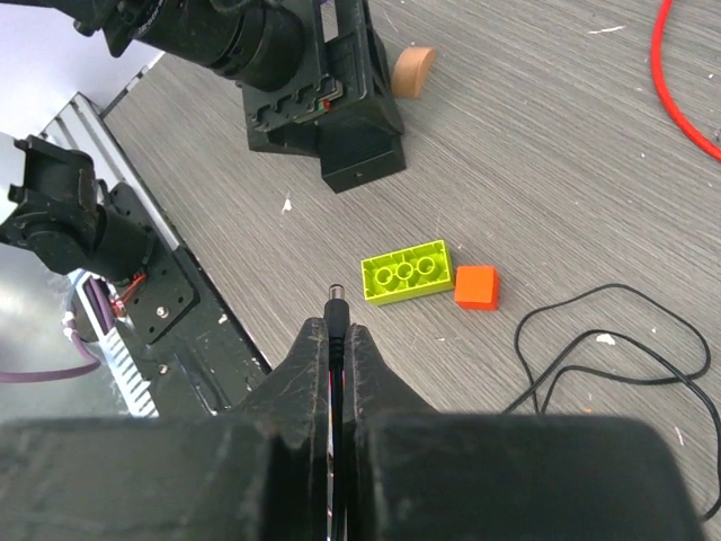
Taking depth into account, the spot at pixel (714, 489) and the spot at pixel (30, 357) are 0.606 meters apart.
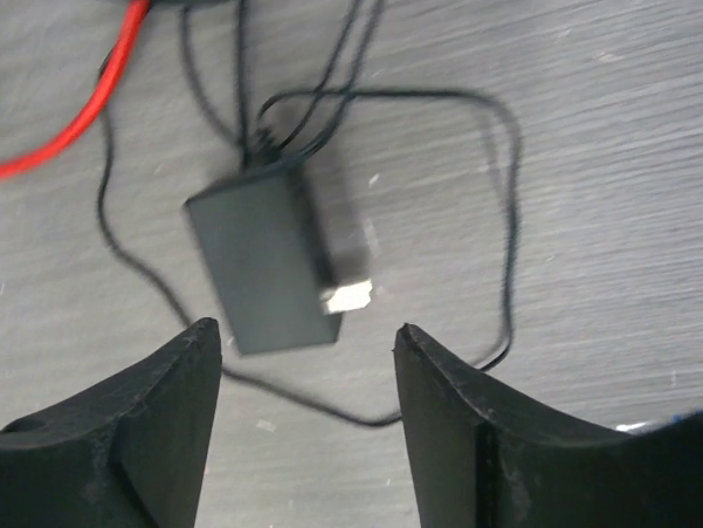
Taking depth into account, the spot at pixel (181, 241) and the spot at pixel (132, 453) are 0.161 meters apart.
